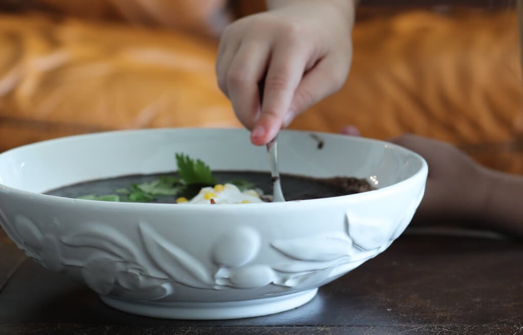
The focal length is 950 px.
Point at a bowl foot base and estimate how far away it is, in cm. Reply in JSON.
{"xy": [213, 307], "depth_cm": 39.9}
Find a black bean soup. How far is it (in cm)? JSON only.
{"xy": [257, 179], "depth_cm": 51.2}
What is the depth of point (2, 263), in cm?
47.6
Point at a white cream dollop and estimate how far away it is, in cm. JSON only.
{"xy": [225, 195], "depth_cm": 45.4}
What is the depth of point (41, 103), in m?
0.759
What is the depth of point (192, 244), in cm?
36.7
